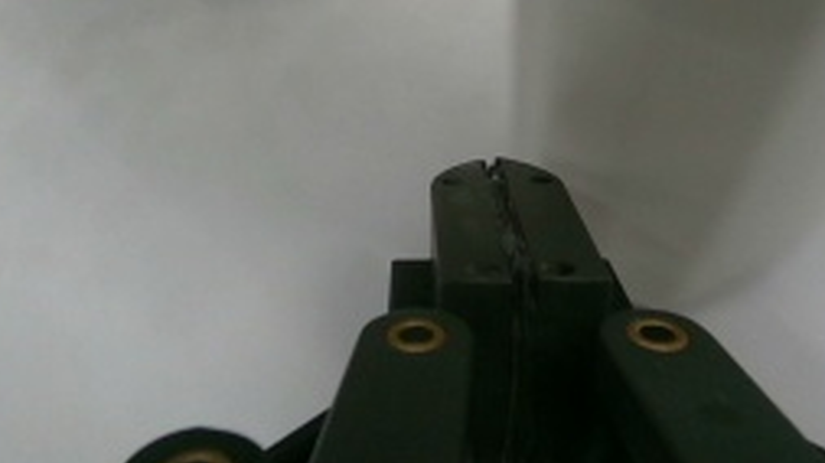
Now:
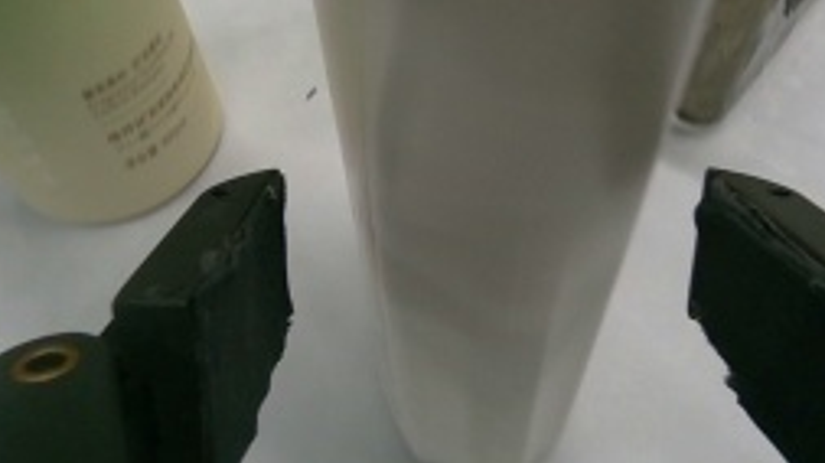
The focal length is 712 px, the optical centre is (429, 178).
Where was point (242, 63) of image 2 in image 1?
out of view
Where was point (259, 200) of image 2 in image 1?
on the gripper
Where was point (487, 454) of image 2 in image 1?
moved
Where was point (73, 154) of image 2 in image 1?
out of view
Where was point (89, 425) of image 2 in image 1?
on the gripper
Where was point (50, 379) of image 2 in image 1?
on the gripper
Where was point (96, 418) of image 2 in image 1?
on the gripper
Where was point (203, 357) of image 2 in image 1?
on the gripper
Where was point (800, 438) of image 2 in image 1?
on the gripper
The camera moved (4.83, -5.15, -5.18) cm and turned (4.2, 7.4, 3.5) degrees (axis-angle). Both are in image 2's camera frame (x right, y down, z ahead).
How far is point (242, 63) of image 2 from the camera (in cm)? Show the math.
In image 1: out of view, so can't triangulate
Depth ~ 28.7 cm
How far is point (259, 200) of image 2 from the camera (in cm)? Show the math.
In image 1: it moves with the camera, so can't triangulate
Depth ~ 9.1 cm
